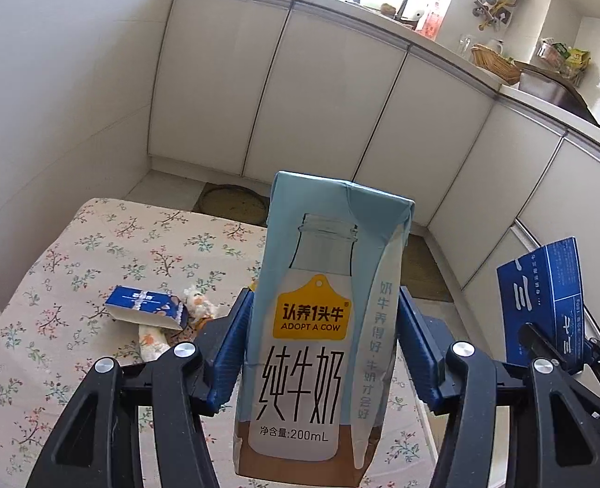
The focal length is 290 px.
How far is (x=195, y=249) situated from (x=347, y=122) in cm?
70.2

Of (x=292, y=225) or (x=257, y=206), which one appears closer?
(x=292, y=225)

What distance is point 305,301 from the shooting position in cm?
9.4

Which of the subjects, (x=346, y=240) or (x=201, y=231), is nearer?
(x=346, y=240)

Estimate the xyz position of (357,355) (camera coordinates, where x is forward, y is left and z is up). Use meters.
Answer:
(0.095, -0.019, -0.040)

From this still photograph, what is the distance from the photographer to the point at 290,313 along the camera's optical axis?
3.66 inches

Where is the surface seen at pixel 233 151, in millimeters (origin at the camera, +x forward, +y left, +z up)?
(979, 244, 328)

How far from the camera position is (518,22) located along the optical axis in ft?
2.794

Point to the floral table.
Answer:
(46, 339)

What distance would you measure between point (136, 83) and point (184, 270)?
68.6 cm

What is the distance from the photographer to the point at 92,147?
1.941 feet

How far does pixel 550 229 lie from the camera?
550 millimetres

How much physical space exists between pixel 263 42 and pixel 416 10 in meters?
0.845

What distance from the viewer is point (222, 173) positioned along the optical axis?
106.0 cm

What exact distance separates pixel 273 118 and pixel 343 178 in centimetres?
34.2

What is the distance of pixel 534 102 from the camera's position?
591 mm

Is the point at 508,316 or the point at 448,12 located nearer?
the point at 508,316

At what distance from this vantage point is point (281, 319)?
93 millimetres
